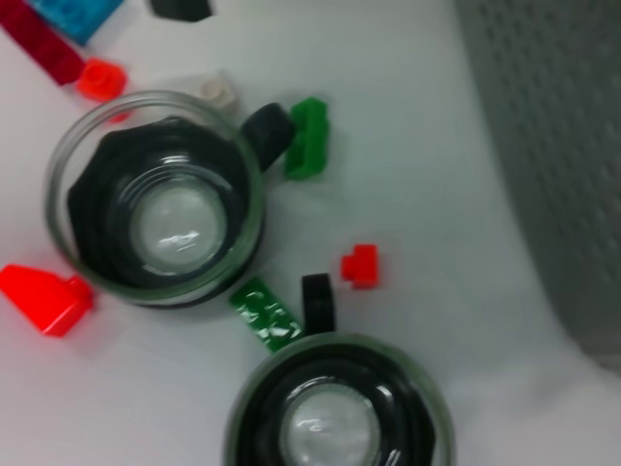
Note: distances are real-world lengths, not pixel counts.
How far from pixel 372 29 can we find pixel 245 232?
0.127m

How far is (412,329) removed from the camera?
0.246 m

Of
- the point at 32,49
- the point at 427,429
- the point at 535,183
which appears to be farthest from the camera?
the point at 32,49

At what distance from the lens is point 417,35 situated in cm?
27.4

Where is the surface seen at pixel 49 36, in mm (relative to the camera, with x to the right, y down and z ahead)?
(-116, -87, 258)

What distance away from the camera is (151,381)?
23.8 centimetres

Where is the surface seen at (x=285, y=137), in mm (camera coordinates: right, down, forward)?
(-12, -39, 231)

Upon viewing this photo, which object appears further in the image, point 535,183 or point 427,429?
point 535,183

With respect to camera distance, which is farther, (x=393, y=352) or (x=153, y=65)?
(x=153, y=65)

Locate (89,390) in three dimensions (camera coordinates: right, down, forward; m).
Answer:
(-0.090, 0.062, 0.237)

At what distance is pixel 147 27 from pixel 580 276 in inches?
8.35

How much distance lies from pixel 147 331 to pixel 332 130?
0.117 meters

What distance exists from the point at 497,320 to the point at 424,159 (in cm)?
7.6

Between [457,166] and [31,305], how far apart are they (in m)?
0.185

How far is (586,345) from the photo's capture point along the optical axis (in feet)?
0.764

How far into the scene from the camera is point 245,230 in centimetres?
20.6

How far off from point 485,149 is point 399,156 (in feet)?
0.128

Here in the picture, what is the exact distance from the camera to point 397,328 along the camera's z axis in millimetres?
246

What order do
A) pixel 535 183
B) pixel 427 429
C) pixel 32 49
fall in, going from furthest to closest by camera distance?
pixel 32 49, pixel 535 183, pixel 427 429

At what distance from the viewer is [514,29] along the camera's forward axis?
0.213 meters

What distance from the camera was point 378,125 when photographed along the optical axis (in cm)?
26.4

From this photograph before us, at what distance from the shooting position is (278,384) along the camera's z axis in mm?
218

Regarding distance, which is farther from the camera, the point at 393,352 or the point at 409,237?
the point at 409,237
